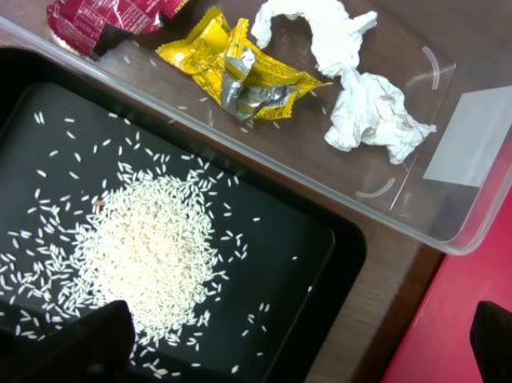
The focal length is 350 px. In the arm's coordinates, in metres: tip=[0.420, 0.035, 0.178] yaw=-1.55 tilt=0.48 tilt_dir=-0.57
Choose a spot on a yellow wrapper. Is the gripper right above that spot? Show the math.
Yellow wrapper: at (207, 54)
Spot straight below the gripper: (237, 224)
Gap right in the image: about -0.021 m
Gap up in the image: about 0.123 m
Image right, in the arm's axes = (cos(yaw), sin(yaw)) = (cos(-1.55), sin(-1.55)) = (0.021, -1.000)
Image up, in the arm's axes = (-sin(yaw), cos(yaw)) = (1.000, 0.021)
Move = gap right * image right + gap up * image up = -0.021 * (0.021, -1.000) + 0.123 * (1.000, 0.021) = (0.123, 0.024) m
Target = tip + move = (0.420, 0.035) + (0.123, 0.024) = (0.543, 0.059) m
Length of the move = sqrt(0.123^2 + 0.024^2) = 0.125 m
Lined up (within 0.02 m)? 0.125 >= 0.02, so no
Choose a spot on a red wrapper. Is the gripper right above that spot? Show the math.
Red wrapper: at (80, 17)
Spot straight below the gripper: (237, 224)
Gap right in the image: about -0.098 m
Gap up in the image: about 0.135 m
Image right, in the arm's axes = (cos(yaw), sin(yaw)) = (cos(-1.55), sin(-1.55)) = (0.021, -1.000)
Image up, in the arm's axes = (-sin(yaw), cos(yaw)) = (1.000, 0.021)
Move = gap right * image right + gap up * image up = -0.098 * (0.021, -1.000) + 0.135 * (1.000, 0.021) = (0.133, 0.101) m
Target = tip + move = (0.420, 0.035) + (0.133, 0.101) = (0.553, 0.136) m
Length of the move = sqrt(0.133^2 + 0.101^2) = 0.167 m
Lined up (within 0.02 m)? 0.167 >= 0.02, so no
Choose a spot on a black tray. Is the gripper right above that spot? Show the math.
Black tray: at (15, 85)
Spot straight below the gripper: (237, 224)
Gap right in the image: about -0.140 m
Gap up in the image: about 0.094 m
Image right, in the arm's axes = (cos(yaw), sin(yaw)) = (cos(-1.55), sin(-1.55)) = (0.021, -1.000)
Image up, in the arm's axes = (-sin(yaw), cos(yaw)) = (1.000, 0.021)
Move = gap right * image right + gap up * image up = -0.140 * (0.021, -1.000) + 0.094 * (1.000, 0.021) = (0.091, 0.142) m
Target = tip + move = (0.420, 0.035) + (0.091, 0.142) = (0.511, 0.177) m
Length of the move = sqrt(0.091^2 + 0.142^2) = 0.169 m
Lined up (within 0.02 m)? 0.169 >= 0.02, so no
